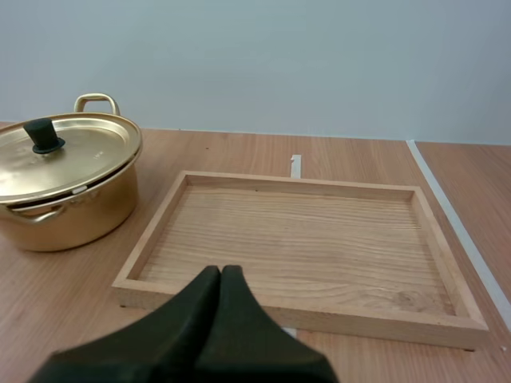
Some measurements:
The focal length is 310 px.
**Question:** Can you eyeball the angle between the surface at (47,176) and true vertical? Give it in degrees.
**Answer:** 86 deg

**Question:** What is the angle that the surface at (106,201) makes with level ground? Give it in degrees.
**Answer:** 76 deg

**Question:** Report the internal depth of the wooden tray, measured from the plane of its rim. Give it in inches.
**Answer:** 0.6 inches

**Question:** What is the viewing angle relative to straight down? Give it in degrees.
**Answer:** 53 deg

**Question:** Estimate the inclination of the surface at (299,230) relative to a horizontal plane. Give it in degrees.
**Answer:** 0 deg

